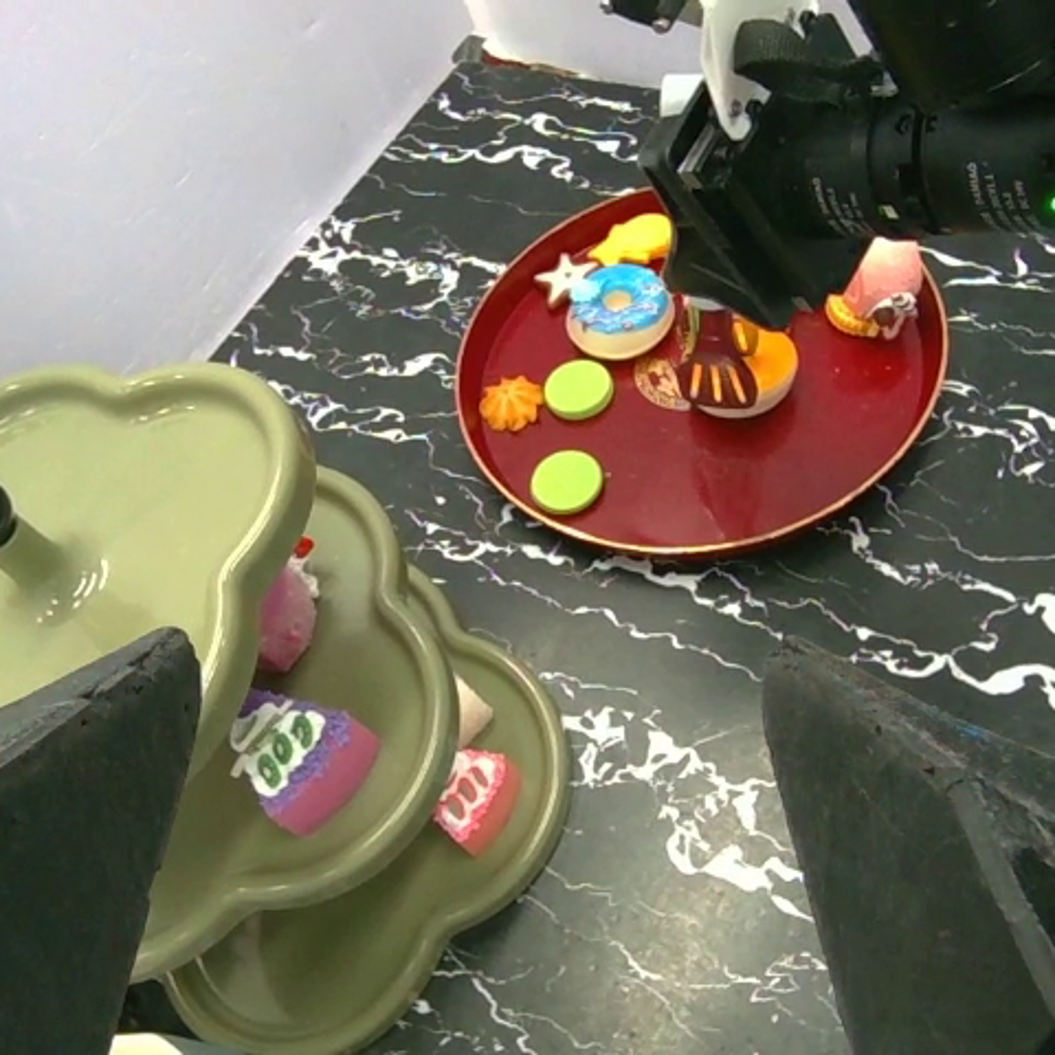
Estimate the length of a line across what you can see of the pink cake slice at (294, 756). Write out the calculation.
Physical span ~ 4.3 cm
Endpoints: (263, 807), (325, 708)
Apparent span = sqrt((325 - 263)**2 + (807 - 708)**2) = 117 px
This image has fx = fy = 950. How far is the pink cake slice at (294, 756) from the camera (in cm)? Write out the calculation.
Distance = focal length * physical span / apparent span = 950 * 4.3 / 117 = 34.9 cm
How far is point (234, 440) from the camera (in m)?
0.35
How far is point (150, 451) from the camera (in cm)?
35.5
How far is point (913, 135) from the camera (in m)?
0.29
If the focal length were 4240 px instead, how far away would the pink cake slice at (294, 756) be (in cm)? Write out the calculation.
Distance = focal length * physical span / apparent span = 4240 * 4.3 / 117 = 155.8 cm
